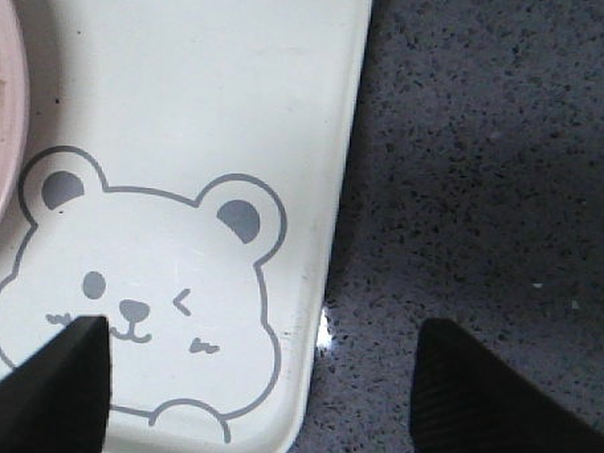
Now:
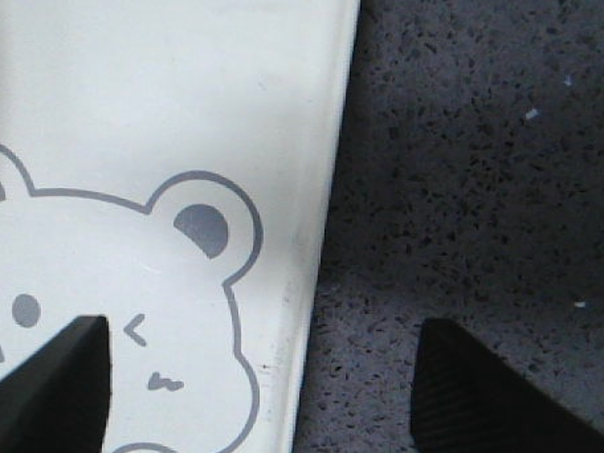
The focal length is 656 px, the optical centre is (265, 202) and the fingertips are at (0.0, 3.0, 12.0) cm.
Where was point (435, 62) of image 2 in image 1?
[421, 95]
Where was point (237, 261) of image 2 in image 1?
[266, 246]
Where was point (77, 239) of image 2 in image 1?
[139, 227]
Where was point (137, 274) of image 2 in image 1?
[185, 256]
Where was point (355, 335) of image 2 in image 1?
[359, 309]
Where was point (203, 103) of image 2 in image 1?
[243, 121]
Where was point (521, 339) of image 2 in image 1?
[491, 313]
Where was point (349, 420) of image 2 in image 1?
[353, 381]
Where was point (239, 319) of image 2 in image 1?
[266, 294]
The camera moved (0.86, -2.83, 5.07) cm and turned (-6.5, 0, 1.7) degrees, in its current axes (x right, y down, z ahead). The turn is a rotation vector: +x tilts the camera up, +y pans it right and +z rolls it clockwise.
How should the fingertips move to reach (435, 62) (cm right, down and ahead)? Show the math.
In image 1: (421, 95)
Lens distortion: small
Corrected for the turn = (421, 95) rotated by (6.5, 0, -1.7) degrees = (421, 12)
Parallax in y = 12 - 62 = -50 px
Pixels from centre = 12 - 202 = -190 px
Depth = (focal length · move down - pixels from centre · move ahead) / parallax = (656 · (-2.83) - (-190) · 5.07) / (-50) = (-1856.48 - (-963.3)) / (-50) = -893.18 / (-50) = 17.9 cm
Right of the camera = (x - centre x) · depth / focal length = (435 - 265) · 17.9 / 656 = 4.6 cm
Down from the camera = (y - centre y) · depth / focal length = (62 - 202) · 17.9 / 656 = -3.8 cm
From the fingertips = (right, down, depth) - fingertips = (4.6, -3.8, 17.9) - (0.0, 3.0, 12.0) = (4.6, -6.8, 5.9) cm
Between the fingers? no
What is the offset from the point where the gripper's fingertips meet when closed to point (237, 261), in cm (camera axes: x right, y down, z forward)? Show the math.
In image 1: (266, 246)
Lens distortion: small
Corrected for the turn = (266, 246) rotated by (6.5, 0, -1.7) degrees = (266, 171)
Parallax in y = 171 - 261 = -90 px
Pixels from centre = 171 - 202 = -31 px
Depth = (focal length · move down - pixels from centre · move ahead) / parallax = (656 · (-2.83) - (-31) · 5.07) / (-90) = (-1856.48 - (-157.17)) / (-90) = -1699.31 / (-90) = 18.9 cm
Right of the camera = (x - centre x) · depth / focal length = (237 - 265) · 18.9 / 656 = -0.8 cm
Down from the camera = (y - centre y) · depth / focal length = (261 - 202) · 18.9 / 656 = 1.7 cm
From the fingertips = (right, down, depth) - fingertips = (-0.8, 1.7, 18.9) - (0.0, 3.0, 12.0) = (-0.8, -1.3, 6.9) cm
Between the fingers? no
